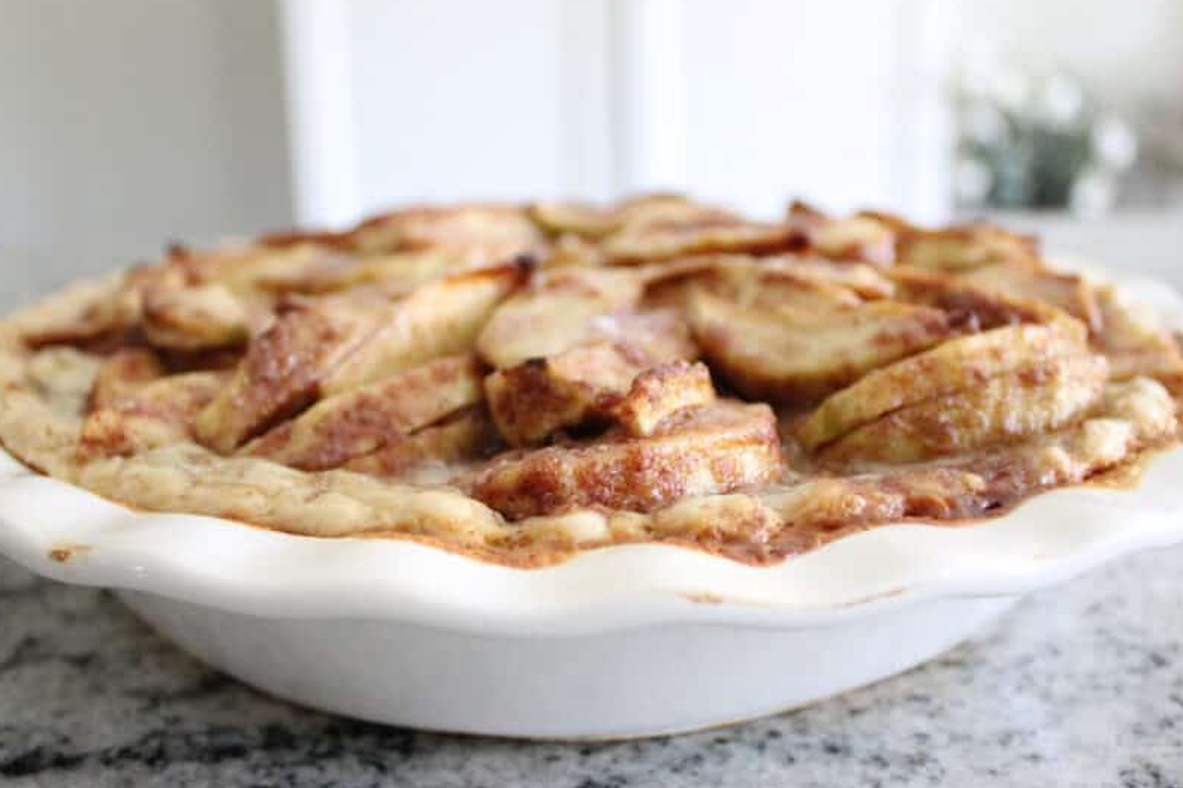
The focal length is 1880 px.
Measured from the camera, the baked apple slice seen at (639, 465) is 337 millimetres away.
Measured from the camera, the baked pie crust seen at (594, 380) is 358 millimetres away.
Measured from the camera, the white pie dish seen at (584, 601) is 297 millimetres away.
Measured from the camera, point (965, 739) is 341 millimetres away.
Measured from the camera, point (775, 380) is 384 millimetres away.
